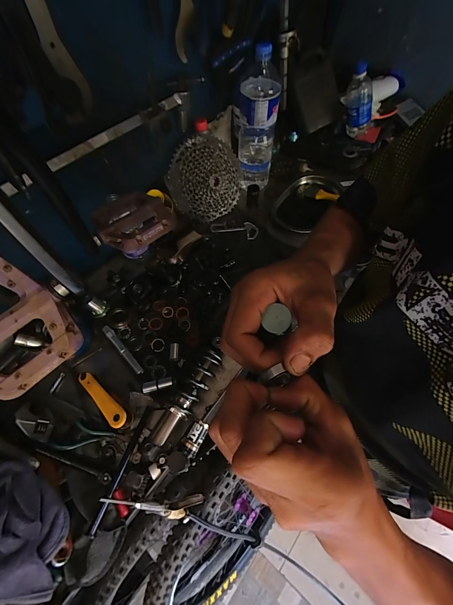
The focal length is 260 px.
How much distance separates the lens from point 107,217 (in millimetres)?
363

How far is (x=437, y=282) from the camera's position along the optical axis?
20.5cm

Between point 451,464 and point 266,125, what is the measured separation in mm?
660

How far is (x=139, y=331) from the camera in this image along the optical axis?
56.2cm

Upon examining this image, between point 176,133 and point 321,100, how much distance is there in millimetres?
451

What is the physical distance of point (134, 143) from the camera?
563 millimetres

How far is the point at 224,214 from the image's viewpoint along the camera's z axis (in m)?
0.706

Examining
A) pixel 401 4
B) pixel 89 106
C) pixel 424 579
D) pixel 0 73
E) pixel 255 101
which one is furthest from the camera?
pixel 401 4

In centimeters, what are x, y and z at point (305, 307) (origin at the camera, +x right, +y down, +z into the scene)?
(5.9, 0.3, 19.4)

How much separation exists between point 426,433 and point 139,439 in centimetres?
41.4

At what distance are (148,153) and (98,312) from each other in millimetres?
382

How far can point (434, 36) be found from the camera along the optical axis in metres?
0.711

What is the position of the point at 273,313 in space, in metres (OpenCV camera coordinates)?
(0.037, 0.008, 0.200)

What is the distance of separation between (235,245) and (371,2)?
0.821 metres

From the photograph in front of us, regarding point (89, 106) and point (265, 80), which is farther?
point (265, 80)

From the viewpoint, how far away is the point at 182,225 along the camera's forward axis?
0.677 meters

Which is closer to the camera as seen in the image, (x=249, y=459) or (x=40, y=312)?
(x=249, y=459)

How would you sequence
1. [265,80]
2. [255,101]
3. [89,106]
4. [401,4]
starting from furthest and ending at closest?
[401,4], [265,80], [255,101], [89,106]

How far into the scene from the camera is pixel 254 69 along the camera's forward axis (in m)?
0.530

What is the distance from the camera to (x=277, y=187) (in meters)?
0.745

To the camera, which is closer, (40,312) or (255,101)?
(40,312)

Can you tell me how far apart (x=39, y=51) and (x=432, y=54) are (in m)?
1.020

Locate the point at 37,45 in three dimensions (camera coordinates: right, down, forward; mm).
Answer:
(-245, -333, 326)
